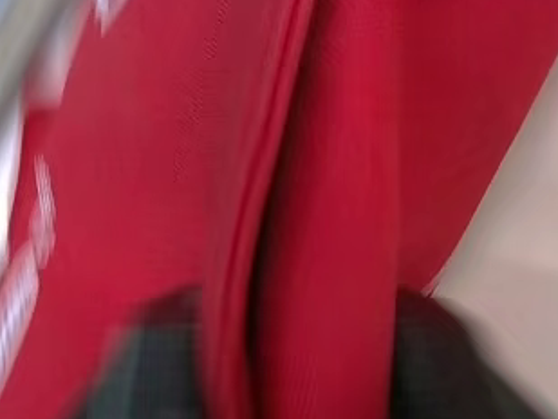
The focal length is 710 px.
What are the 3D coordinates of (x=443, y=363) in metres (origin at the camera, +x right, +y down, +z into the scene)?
(0.015, 0.014, 0.066)

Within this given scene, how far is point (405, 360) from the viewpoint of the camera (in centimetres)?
6.6

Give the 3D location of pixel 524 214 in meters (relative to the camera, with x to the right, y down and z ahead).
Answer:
(0.039, 0.001, 0.117)

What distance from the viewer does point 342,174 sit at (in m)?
0.068

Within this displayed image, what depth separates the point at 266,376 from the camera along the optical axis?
67 millimetres

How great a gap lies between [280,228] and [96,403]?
2.4 cm

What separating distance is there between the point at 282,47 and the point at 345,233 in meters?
0.019

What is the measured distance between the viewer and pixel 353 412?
6.4 centimetres

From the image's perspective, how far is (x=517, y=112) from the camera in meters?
0.121

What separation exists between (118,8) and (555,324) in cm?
11.9

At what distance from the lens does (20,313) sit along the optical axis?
0.170 metres

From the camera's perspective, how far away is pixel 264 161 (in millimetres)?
69

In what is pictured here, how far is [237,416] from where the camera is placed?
6.2 cm

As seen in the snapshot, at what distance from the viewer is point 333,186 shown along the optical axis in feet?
0.223

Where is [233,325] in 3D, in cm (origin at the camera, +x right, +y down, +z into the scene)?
(-0.4, 1.1, 6.5)
